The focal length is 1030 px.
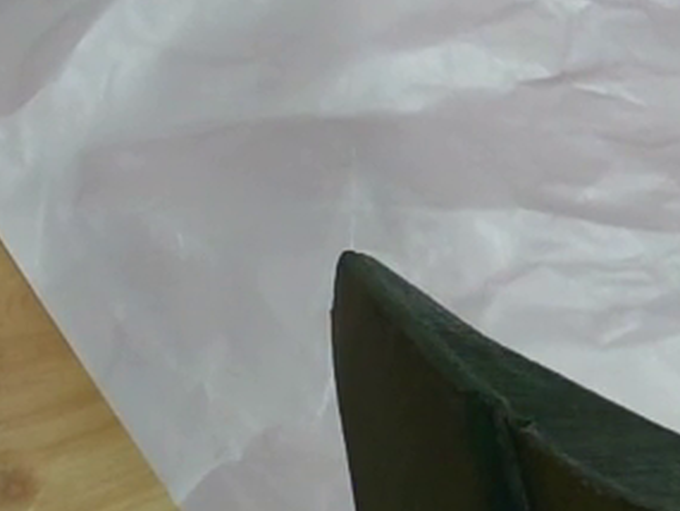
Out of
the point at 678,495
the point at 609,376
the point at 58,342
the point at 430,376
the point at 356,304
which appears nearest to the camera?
the point at 678,495

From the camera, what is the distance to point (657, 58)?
14.85 inches

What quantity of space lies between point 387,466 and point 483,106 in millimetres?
255

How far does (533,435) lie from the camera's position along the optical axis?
3.52 inches

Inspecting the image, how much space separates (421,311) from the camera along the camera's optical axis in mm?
123

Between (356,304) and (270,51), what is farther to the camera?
(270,51)

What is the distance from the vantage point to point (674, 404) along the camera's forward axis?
355 mm

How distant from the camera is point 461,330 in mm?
118

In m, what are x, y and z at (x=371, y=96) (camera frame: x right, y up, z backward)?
(0.009, 0.054, -0.355)

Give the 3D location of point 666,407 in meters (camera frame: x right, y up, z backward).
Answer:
(0.099, -0.046, -0.355)

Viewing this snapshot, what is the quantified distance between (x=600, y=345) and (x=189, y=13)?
0.17 metres

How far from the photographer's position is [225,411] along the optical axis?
0.34 m

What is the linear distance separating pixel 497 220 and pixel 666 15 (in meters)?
0.10

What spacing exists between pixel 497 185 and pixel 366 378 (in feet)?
0.77

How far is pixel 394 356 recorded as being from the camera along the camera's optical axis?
119 mm

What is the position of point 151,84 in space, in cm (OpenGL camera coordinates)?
(-6.3, 5.7, -33.9)

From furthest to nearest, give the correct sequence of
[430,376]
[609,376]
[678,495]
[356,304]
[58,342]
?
[609,376], [58,342], [356,304], [430,376], [678,495]

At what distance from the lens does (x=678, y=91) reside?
37.7 cm

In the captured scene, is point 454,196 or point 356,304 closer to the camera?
point 356,304

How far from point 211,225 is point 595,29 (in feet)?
0.49

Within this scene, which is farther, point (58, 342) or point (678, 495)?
point (58, 342)

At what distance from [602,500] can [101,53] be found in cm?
29.2

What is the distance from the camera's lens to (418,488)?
0.11 metres
